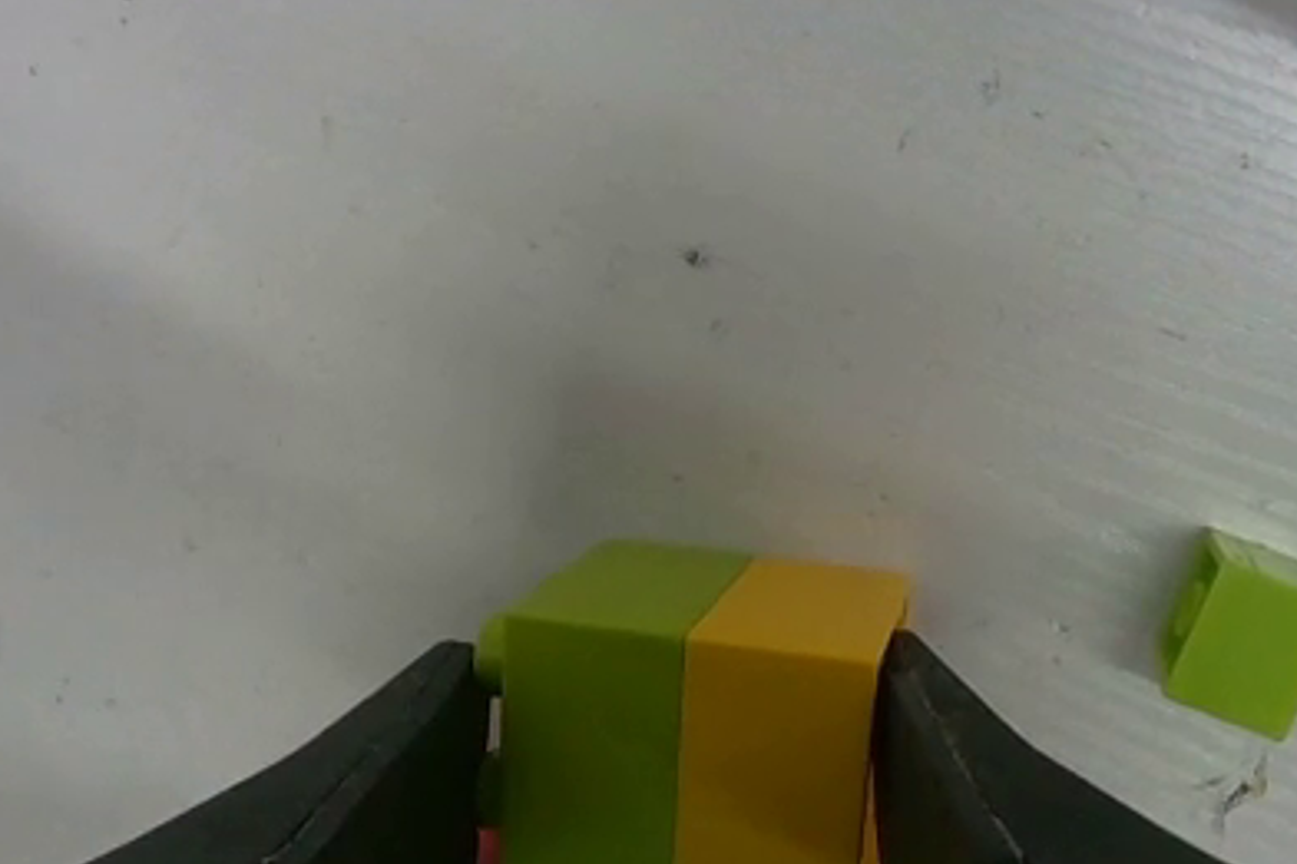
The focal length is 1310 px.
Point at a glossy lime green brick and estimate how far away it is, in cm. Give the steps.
Position in the image: (1258, 617)
Endpoints: (1217, 717), (1282, 558)
Size in pixels = sqrt((1282 - 1217)**2 + (717 - 558)**2) = 172 px
Actual size ~ 1.8 cm
Depth = focal length * actual size / size in pixels = 1310 * 1.8 / 172 = 13.7 cm
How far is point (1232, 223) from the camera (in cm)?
13.7
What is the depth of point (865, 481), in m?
0.152
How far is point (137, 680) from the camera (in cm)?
18.3
